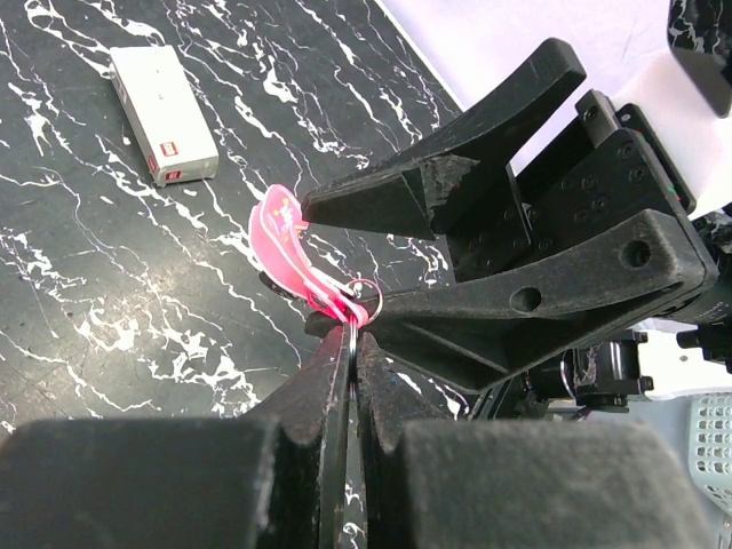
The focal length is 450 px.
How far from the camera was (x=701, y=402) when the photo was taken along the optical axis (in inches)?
29.16

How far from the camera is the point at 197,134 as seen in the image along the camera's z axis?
1.275 ft

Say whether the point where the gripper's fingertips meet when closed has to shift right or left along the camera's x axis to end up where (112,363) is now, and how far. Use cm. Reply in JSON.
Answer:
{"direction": "left", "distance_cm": 18.7}

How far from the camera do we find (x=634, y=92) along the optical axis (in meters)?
0.16

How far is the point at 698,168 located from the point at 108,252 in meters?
0.38

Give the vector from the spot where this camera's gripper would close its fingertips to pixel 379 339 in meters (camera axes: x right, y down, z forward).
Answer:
(0.010, 0.005, 0.025)

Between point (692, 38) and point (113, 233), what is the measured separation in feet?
1.26

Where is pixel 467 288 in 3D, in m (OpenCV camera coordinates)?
(0.037, 0.004, 0.151)

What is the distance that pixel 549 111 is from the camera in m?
0.17

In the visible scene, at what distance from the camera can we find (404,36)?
2.034 feet

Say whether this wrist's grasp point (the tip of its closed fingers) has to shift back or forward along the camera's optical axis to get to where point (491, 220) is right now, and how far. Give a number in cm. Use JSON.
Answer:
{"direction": "forward", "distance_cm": 5.0}

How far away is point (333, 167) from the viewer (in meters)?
0.50

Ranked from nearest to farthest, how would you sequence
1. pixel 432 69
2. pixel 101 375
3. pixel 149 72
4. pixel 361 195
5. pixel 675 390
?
pixel 361 195 → pixel 101 375 → pixel 149 72 → pixel 675 390 → pixel 432 69

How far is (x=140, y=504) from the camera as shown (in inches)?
1.18

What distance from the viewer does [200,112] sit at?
0.40 meters

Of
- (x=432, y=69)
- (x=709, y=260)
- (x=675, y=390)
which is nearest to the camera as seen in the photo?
(x=709, y=260)

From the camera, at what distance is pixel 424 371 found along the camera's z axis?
0.597 feet

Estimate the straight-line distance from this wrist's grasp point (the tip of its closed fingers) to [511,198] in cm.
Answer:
9.4

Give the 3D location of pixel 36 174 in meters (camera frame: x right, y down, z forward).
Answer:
(-0.253, -0.081, 0.349)

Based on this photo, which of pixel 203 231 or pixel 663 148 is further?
pixel 203 231

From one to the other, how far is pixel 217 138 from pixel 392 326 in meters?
0.35

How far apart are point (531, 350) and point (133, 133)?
15.08 inches

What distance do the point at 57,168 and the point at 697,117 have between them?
41.3cm

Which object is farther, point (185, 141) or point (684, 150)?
point (185, 141)

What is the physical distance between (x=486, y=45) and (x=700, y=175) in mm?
561

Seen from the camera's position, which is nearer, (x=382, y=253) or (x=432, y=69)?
(x=382, y=253)

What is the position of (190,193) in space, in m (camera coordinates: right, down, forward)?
(-0.153, -0.076, 0.408)
